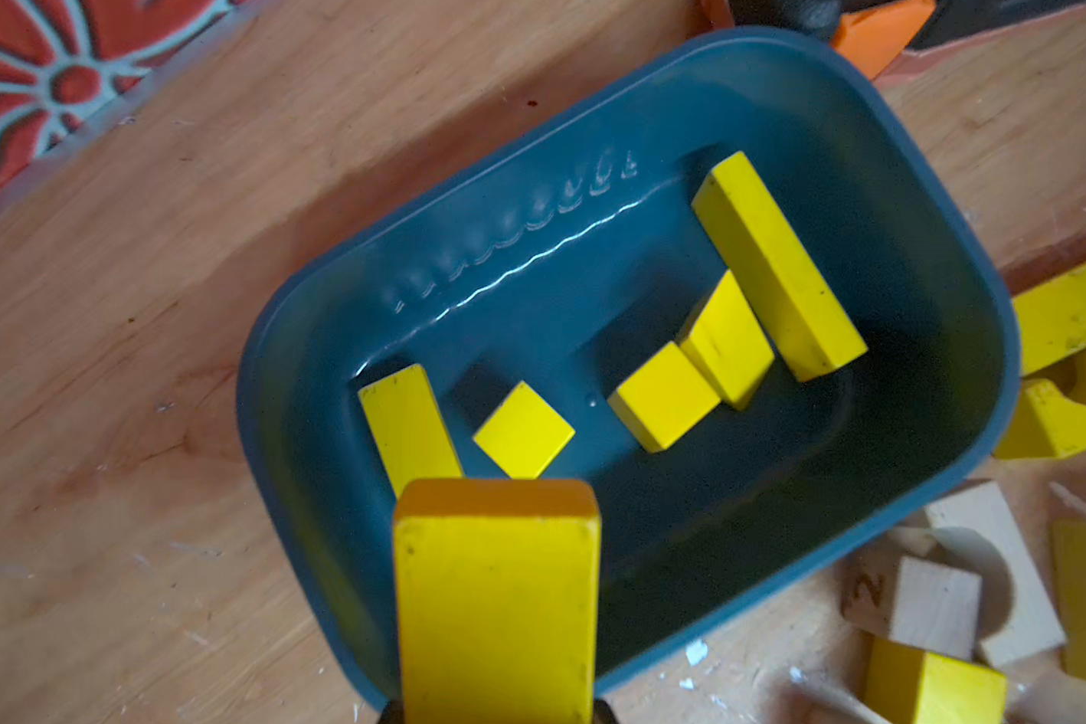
Looking through the camera, the yellow cube at (526, 432) is about 20.3 centimetres away.
The distance separating the yellow bar at (496, 543) and the blue tray at (542, 269) is roughly 18.9 centimetres.
The breadth of the yellow cube at (526, 432) is about 2.9 centimetres.
Between the yellow bar at (496, 543) and the blue tray at (542, 269), the object deeper in the scene is the blue tray.
